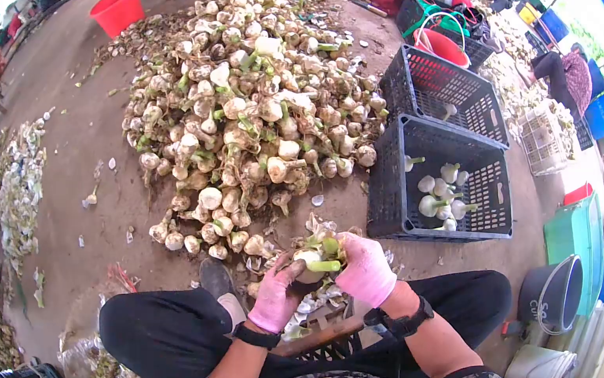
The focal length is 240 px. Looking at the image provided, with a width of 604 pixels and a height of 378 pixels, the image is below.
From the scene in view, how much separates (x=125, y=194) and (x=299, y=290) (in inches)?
26.98

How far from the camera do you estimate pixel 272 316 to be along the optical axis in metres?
0.307

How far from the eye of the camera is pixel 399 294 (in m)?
0.290

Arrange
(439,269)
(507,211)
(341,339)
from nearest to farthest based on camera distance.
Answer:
(341,339)
(507,211)
(439,269)

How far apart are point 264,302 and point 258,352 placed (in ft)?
0.263

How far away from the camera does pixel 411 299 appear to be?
0.285 metres

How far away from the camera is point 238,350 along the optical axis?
0.273 metres

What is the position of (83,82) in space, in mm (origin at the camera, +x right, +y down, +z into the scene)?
(-1114, -574, 757)

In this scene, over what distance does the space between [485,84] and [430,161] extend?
0.450 m

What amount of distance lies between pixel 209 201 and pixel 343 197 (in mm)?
390

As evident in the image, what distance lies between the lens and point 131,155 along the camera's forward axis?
0.701 m

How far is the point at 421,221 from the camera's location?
0.713 meters

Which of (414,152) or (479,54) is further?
(479,54)

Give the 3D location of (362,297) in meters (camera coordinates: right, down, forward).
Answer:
(0.086, 0.149, 0.303)

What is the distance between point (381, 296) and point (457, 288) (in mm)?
213

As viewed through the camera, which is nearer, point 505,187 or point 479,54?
point 505,187

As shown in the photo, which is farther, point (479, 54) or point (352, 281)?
point (479, 54)

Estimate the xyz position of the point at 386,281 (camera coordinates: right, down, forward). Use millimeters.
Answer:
(116, 124, 299)

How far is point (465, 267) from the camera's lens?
2.357ft

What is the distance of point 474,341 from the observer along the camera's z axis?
1.037 feet

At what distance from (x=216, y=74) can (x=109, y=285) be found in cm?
73.6

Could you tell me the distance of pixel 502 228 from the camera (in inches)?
21.70

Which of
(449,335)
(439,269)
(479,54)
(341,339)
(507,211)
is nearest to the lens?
(449,335)
